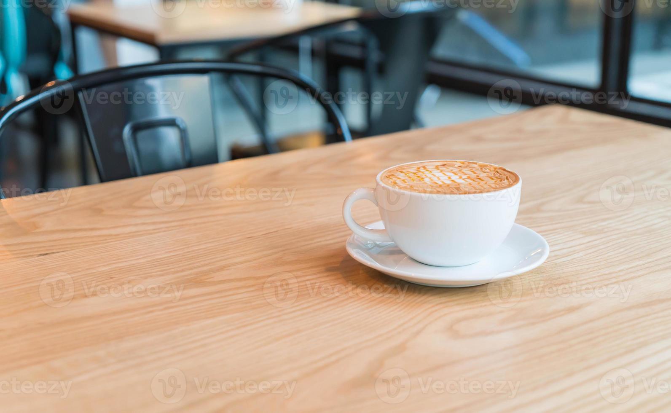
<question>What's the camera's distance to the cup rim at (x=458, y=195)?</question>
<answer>76.0 cm</answer>
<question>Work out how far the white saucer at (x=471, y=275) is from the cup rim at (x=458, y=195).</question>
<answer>6.0 cm</answer>
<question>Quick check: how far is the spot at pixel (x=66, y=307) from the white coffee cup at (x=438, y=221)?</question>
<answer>27.9 cm</answer>
